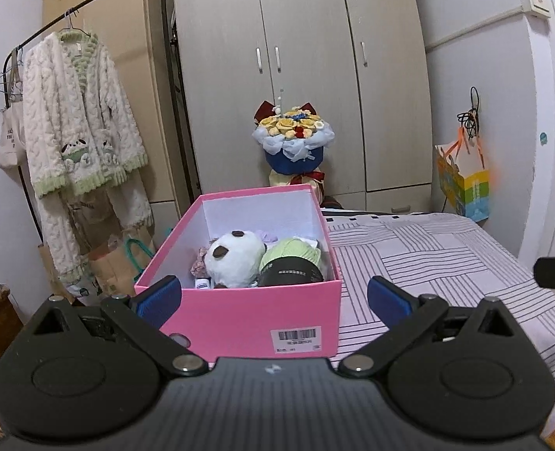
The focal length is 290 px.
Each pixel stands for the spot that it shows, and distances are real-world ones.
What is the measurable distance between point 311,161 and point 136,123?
0.84 meters

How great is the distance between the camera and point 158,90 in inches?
44.83

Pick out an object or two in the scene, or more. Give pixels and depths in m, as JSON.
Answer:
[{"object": "fluffy robe", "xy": [73, 137], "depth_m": 0.804}, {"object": "white panda plush", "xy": [235, 258], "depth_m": 0.355}, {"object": "striped bed", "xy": [424, 258], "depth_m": 0.446}, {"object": "pink box", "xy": [252, 313], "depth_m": 0.266}, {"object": "black label", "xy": [291, 260], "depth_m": 0.323}]

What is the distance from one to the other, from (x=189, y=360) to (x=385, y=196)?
1306mm

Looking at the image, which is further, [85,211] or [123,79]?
[85,211]

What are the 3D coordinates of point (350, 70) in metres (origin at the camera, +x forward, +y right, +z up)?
(1.033, 0.301, 0.621)

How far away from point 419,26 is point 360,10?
0.29 meters

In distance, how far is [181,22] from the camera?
918 mm

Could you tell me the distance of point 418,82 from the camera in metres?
1.05

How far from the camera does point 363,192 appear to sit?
1243mm

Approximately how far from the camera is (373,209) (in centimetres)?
128.0

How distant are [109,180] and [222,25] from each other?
765 millimetres

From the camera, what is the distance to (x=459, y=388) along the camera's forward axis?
46 millimetres

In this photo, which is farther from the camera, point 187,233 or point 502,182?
point 502,182

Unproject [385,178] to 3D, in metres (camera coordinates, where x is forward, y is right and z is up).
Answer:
(1.220, 0.479, 0.205)

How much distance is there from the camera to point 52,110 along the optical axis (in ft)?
2.30

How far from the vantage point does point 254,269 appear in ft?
1.19

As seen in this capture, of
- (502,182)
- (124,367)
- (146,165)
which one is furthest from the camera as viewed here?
(146,165)
